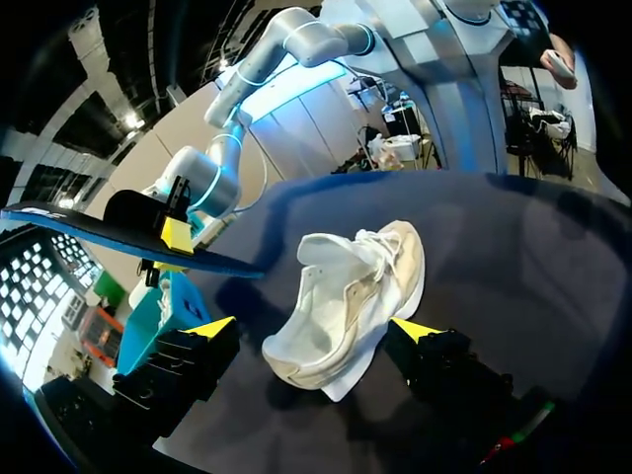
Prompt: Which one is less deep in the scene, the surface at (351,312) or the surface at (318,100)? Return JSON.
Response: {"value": "surface at (351,312)"}

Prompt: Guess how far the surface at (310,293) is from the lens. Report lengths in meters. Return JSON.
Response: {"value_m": 0.25}

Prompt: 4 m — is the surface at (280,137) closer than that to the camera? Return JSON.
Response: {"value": true}

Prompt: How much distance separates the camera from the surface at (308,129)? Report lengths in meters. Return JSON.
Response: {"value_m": 2.30}

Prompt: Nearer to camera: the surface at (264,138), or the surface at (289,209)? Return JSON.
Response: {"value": "surface at (289,209)"}

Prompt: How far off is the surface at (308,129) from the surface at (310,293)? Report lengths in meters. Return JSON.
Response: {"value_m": 2.50}

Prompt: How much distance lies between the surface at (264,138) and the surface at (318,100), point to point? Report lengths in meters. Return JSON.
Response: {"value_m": 0.95}

